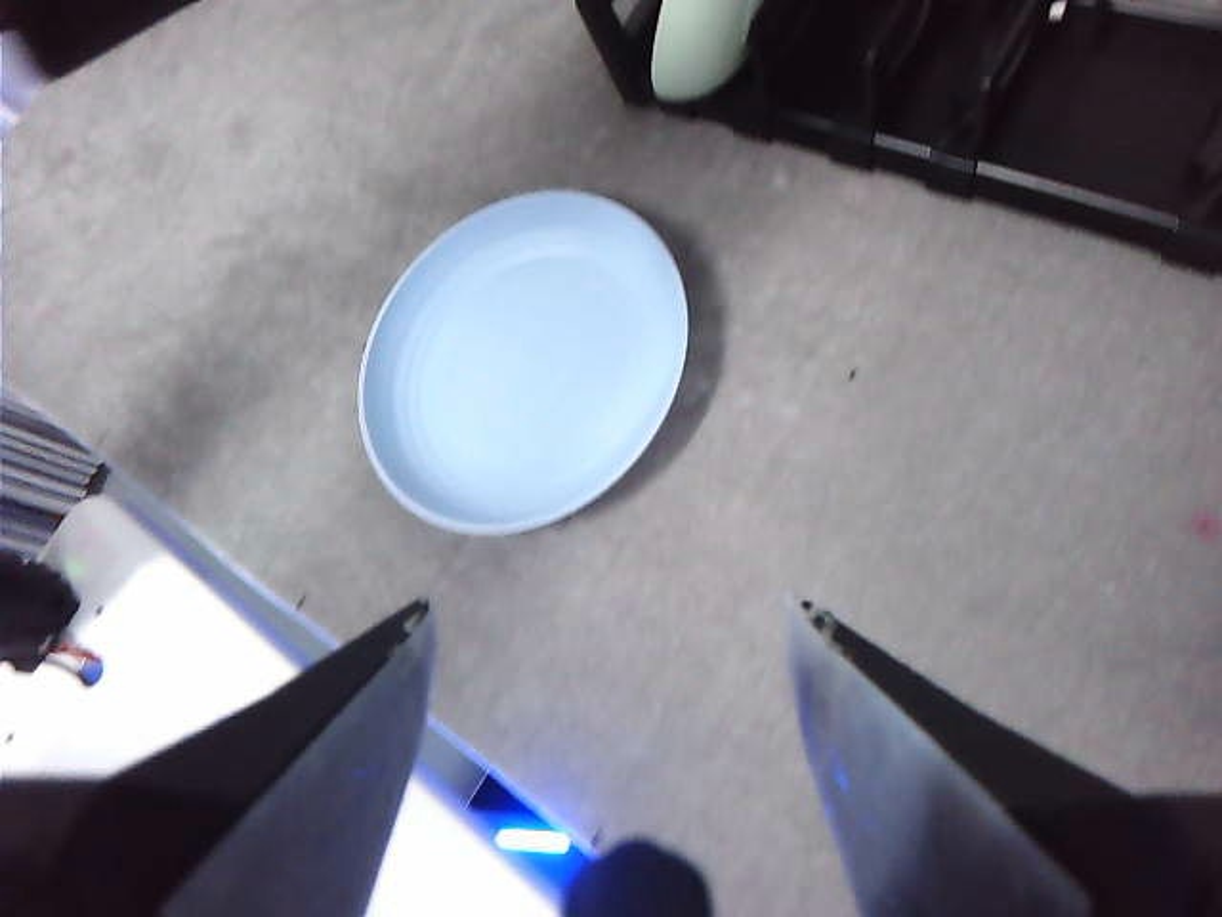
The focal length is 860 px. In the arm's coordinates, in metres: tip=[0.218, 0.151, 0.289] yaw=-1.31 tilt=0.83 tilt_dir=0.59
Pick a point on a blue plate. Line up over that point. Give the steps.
Blue plate: at (527, 344)
Where the gripper would land: (826, 755)
Offset right in the picture: about -0.150 m
Offset up in the picture: about 0.225 m
Picture right, in the arm's axes = (cos(yaw), sin(yaw)) = (cos(-1.31), sin(-1.31)) = (0.258, -0.966)
Picture up, in the arm's axes = (-sin(yaw), cos(yaw)) = (0.966, 0.258)
Move = offset right * picture right + offset up * picture up = -0.150 * (0.258, -0.966) + 0.225 * (0.966, 0.258) = (0.179, 0.203) m
Target = tip + move = (0.218, 0.151) + (0.179, 0.203) = (0.397, 0.354) m
Length of the move = sqrt(0.179^2 + 0.203^2) = 0.271 m
Lined up already (within 0.02 m)? 0.271 >= 0.02, so no
